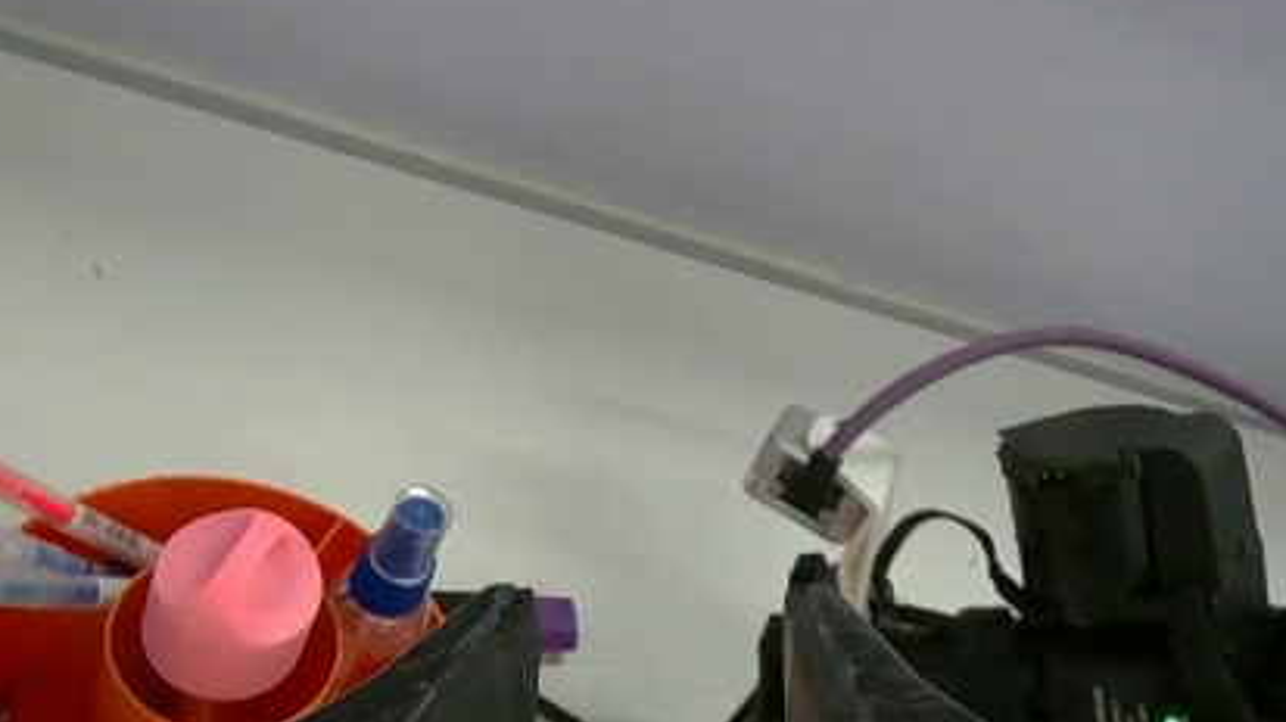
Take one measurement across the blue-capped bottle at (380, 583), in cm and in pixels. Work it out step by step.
Actual span ~ 2.4 cm
Endpoints: (349, 575), (428, 596)
Span in the image = sqrt((428 - 349)**2 + (596 - 575)**2) = 82 px
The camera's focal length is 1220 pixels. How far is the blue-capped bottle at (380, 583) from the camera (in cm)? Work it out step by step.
Depth = focal length * actual span / span in the image = 1220 * 2.4 / 82 = 35.7 cm
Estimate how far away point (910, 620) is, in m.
0.427
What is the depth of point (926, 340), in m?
0.799
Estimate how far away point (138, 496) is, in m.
0.386
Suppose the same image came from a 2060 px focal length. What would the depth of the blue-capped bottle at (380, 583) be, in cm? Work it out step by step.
Depth = focal length * actual span / span in the image = 2060 * 2.4 / 82 = 60.3 cm
